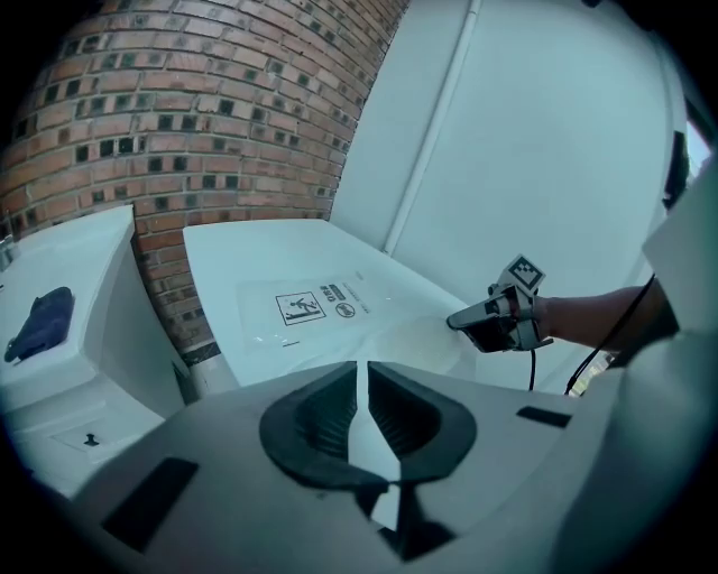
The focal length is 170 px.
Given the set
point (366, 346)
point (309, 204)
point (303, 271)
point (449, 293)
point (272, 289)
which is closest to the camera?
point (366, 346)

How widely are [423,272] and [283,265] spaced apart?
20.92 inches

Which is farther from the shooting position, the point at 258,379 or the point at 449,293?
the point at 449,293

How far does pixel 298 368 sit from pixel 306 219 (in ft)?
2.502

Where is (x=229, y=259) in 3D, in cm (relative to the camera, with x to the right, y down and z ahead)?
(-30.1, -5.2, 32.9)

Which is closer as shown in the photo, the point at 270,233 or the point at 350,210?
the point at 270,233

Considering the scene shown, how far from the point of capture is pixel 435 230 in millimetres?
608

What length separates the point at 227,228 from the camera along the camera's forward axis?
1.457ft

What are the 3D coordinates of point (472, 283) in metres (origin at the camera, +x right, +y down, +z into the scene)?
(0.415, 0.003, 0.567)

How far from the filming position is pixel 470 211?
1.694 feet

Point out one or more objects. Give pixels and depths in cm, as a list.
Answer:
- bag [319,309]: 30.4 cm

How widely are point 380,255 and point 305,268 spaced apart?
342mm

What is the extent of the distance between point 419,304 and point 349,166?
744 millimetres

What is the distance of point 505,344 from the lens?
0.231 meters

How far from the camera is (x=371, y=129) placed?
630mm

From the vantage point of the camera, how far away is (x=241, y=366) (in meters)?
0.173

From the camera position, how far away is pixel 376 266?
552mm

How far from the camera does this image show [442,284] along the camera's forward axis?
2.096 feet
